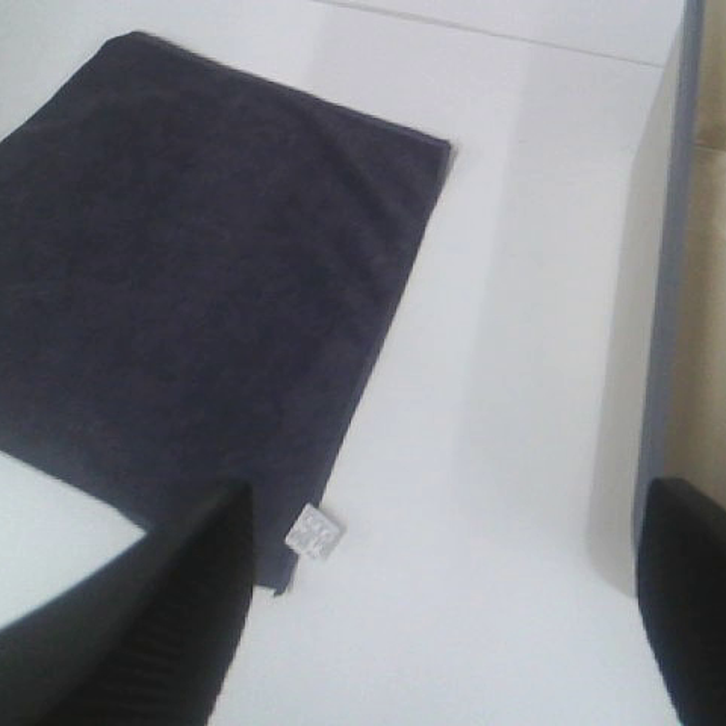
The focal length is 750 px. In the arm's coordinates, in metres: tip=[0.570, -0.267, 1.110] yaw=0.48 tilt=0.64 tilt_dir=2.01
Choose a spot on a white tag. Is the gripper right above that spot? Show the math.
White tag: pixel (313, 536)
Going straight down, the gripper lands at: (412, 549)
Gap right in the image ≈ -0.062 m
Gap up in the image ≈ 0.008 m
Image right, in the arm's axes = (cos(yaw), sin(yaw)) = (cos(0.48), sin(0.48)) = (0.887, 0.462)
Image up, in the arm's axes = (-sin(yaw), cos(yaw)) = (-0.462, 0.887)
Move = gap right × image right + gap up × image up = -0.062 × (0.887, 0.462) + 0.008 × (-0.462, 0.887) = (-0.059, -0.022) m
New position = tip + move = (0.570, -0.267) + (-0.059, -0.022) = (0.511, -0.289) m
Length of the move = √((-0.059)² + (-0.022)²) = 0.063 m
Lined up (within 0.02 m)? 0.063 ≥ 0.02, so no
